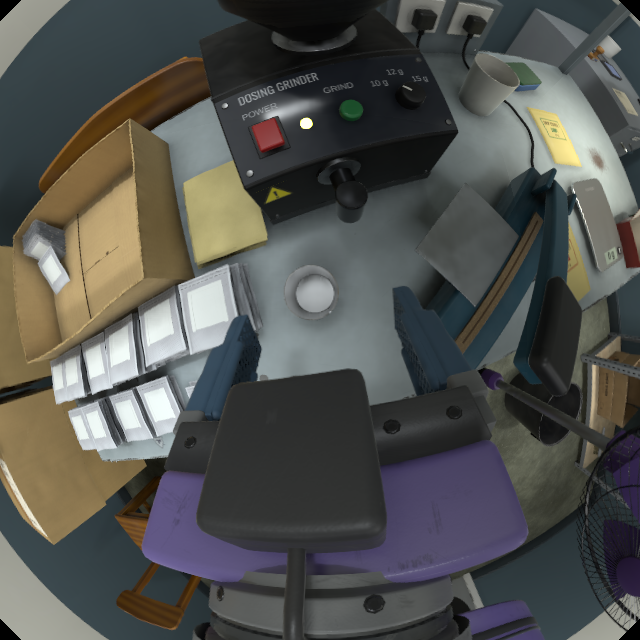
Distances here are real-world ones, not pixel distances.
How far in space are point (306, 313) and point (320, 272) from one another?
55 mm

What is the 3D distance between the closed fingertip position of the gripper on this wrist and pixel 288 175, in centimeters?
14.8

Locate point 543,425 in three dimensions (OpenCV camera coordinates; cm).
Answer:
(110.0, 51.9, 89.5)

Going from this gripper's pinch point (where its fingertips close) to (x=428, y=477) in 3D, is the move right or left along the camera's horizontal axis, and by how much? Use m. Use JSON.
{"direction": "right", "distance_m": 0.023}

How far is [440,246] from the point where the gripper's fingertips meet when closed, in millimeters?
184

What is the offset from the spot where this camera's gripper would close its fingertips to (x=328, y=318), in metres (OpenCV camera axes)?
(0.010, -0.002, 0.188)

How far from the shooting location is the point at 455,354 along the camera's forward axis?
0.302 ft

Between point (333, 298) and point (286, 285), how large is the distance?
73mm

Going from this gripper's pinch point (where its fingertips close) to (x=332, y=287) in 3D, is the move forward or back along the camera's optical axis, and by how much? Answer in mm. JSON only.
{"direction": "forward", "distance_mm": 184}

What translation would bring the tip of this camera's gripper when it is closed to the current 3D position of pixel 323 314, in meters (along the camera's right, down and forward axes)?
(0.003, -0.007, 0.153)

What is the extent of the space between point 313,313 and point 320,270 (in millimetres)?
62

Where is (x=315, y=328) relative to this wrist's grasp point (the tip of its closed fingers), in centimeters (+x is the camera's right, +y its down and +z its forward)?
(-0.8, 1.1, 19.0)

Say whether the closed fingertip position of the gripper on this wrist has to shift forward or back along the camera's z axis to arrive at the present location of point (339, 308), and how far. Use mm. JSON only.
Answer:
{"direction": "forward", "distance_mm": 186}

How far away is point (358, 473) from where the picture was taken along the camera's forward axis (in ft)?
0.12

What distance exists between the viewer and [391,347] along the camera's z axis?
13.55 inches

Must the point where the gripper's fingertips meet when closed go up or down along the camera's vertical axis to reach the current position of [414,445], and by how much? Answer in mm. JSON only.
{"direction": "down", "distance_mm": 31}

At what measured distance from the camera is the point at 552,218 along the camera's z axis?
18.7 centimetres

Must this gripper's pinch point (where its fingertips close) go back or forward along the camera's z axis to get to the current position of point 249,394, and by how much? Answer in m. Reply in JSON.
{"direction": "back", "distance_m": 0.104}

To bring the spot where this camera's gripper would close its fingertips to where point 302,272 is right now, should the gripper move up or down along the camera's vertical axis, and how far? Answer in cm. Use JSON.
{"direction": "up", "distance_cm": 5.8}

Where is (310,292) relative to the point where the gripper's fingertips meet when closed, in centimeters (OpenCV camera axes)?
(-1.4, -3.6, 18.6)
